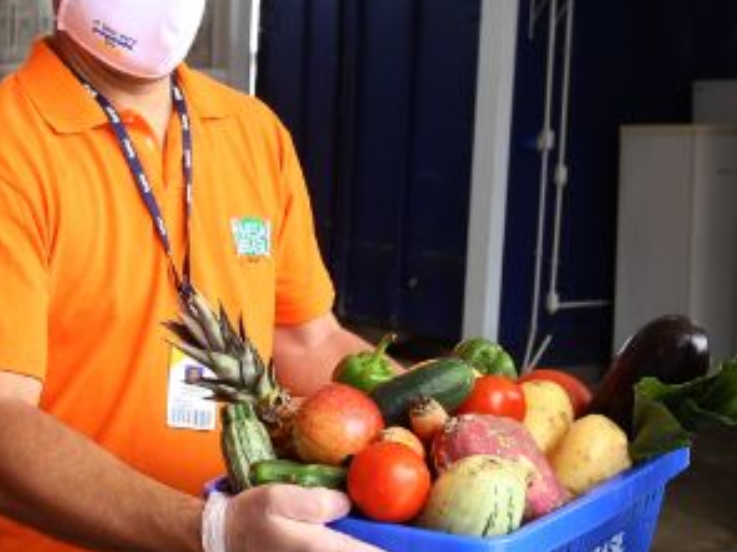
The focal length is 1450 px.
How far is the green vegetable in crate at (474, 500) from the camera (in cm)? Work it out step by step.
Opposite edges: (427, 498), (527, 498)
Actual span ≈ 9.6 cm
Apparent span = 527 - 427 = 100 px
Depth = focal length * actual span / apparent span = 1450 * 9.6 / 100 = 139.2 cm
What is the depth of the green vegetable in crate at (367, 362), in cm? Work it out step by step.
Opposite edges: (334, 373), (394, 341)
Actual span ≈ 8.3 cm
Apparent span = sqrt((394 - 334)^2 + (373 - 341)^2) = 68 px
Depth = focal length * actual span / apparent span = 1450 * 8.3 / 68 = 177.0 cm
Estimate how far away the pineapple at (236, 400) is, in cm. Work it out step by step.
Opposite edges: (188, 288), (265, 463)
Actual span ≈ 22.6 cm
Apparent span = sqrt((265 - 188)^2 + (463 - 288)^2) = 191 px
Depth = focal length * actual span / apparent span = 1450 * 22.6 / 191 = 171.6 cm
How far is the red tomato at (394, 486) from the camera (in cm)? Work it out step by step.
Opposite edges: (345, 481), (432, 481)
Actual span ≈ 8.5 cm
Apparent span = 432 - 345 = 87 px
Depth = focal length * actual span / apparent span = 1450 * 8.5 / 87 = 141.7 cm
